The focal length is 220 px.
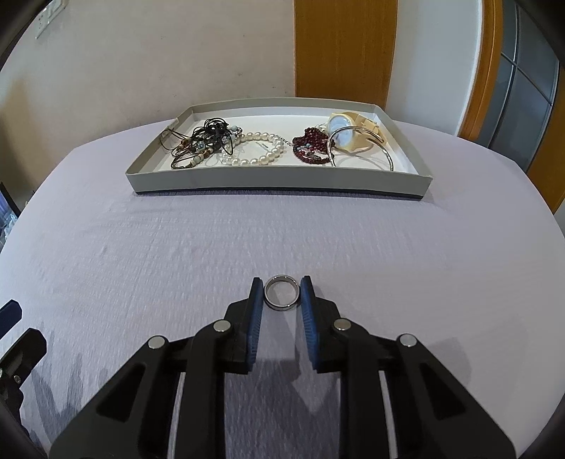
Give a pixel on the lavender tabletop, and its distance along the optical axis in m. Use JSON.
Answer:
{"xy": [141, 254], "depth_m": 0.146}

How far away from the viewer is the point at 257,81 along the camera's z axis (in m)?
0.313

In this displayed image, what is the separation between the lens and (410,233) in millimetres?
157

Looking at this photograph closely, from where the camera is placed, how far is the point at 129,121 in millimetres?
351

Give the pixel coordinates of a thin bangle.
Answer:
[360,150]

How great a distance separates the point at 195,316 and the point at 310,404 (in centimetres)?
8.3

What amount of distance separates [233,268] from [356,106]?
0.965 feet

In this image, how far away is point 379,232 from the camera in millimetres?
158

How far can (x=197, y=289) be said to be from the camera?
0.130m

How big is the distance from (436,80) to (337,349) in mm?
459

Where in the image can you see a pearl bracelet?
(259, 150)

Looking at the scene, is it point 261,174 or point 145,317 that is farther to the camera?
point 261,174

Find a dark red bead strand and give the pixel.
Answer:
(311, 146)

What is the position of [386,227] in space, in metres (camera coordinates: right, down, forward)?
(0.081, -0.004, 0.160)

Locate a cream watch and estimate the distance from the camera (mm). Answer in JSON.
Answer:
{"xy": [348, 134], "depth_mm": 208}

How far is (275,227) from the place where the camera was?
16.1 cm

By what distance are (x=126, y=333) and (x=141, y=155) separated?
0.609 feet

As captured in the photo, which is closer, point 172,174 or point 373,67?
point 172,174

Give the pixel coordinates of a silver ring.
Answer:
[281,297]

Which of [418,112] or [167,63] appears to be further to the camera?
[418,112]

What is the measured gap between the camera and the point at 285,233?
0.517 feet

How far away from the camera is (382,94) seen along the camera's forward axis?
297 mm

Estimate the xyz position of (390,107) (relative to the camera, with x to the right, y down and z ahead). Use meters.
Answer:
(0.195, -0.231, 0.321)
